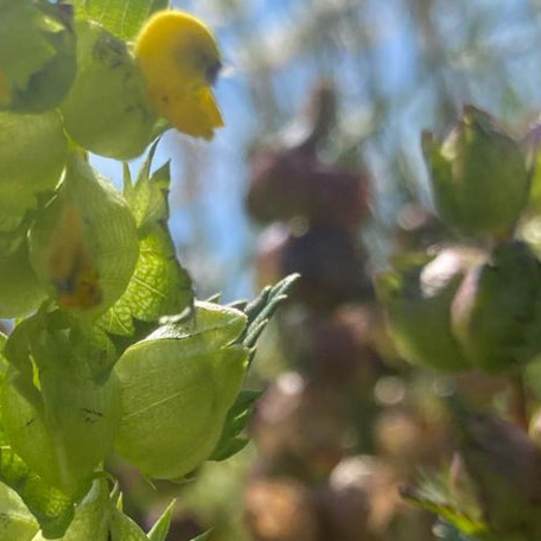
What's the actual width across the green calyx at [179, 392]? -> Approximately 0.9 cm.
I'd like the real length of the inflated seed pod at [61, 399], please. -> Approximately 1.3 cm.
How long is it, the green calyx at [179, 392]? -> Approximately 1.4 cm.
